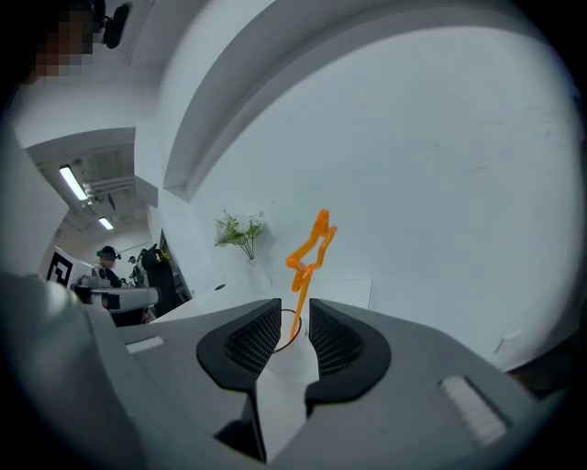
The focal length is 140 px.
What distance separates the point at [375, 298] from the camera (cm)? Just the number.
32.3
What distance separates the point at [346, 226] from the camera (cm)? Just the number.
32.2
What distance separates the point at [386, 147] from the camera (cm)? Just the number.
22.5
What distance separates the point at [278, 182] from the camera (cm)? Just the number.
39.1
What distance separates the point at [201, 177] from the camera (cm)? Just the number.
64.5
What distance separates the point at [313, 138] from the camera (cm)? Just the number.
30.0
